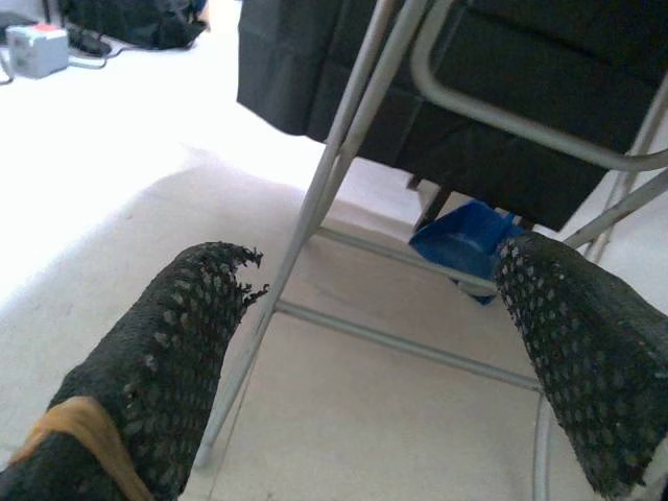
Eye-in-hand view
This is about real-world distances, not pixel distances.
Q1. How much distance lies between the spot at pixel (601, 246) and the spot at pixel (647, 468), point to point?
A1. A straight line from the spot at pixel (601, 246) to the spot at pixel (647, 468) would be 72.7 centimetres long.

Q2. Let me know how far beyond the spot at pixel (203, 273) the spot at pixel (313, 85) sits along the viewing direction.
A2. The spot at pixel (313, 85) is farther from the camera than the spot at pixel (203, 273) by 93.6 centimetres.

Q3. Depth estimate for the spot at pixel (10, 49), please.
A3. Looking through the camera, the spot at pixel (10, 49) is about 119.2 centimetres away.

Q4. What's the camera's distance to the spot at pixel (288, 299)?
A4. The depth of the spot at pixel (288, 299) is 85.5 centimetres.

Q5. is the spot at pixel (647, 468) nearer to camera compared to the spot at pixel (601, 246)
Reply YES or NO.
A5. YES.

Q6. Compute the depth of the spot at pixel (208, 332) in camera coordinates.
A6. The picture puts the spot at pixel (208, 332) at a depth of 7.8 centimetres.

